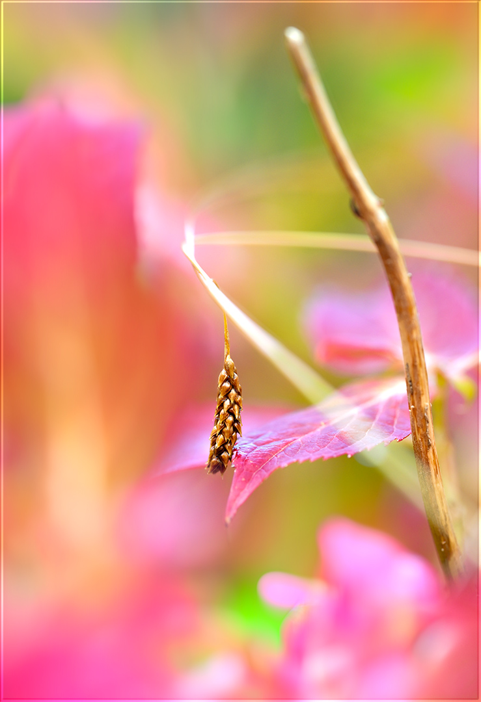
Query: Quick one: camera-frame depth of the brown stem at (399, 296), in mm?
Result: It's 112 mm away.
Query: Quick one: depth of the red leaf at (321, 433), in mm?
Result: It's 129 mm away.
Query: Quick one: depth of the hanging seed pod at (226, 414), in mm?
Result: It's 121 mm away.
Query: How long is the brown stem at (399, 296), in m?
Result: I'd put the brown stem at (399, 296) at 0.084 m.
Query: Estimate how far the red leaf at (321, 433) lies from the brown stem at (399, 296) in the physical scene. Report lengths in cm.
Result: The distance is about 3.0 cm.
